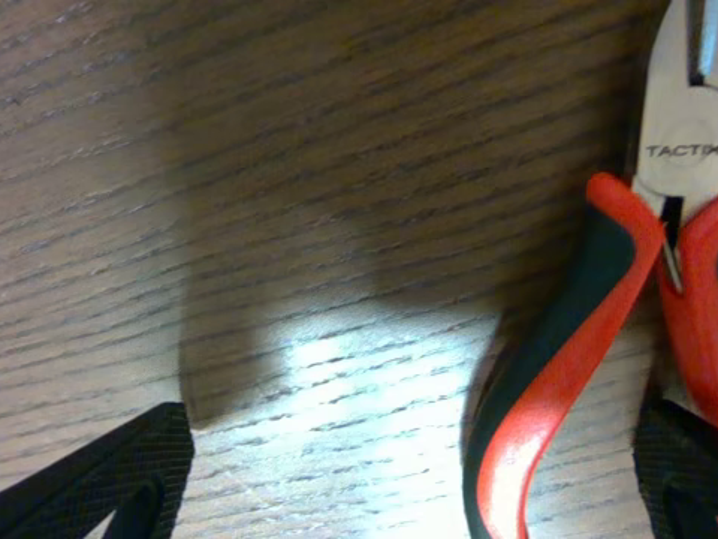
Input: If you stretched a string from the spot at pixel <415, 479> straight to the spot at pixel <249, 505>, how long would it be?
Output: 0.039 m.
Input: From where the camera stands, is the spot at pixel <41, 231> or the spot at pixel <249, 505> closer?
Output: The spot at pixel <41, 231>.
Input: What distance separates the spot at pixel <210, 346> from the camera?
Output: 0.096 m.
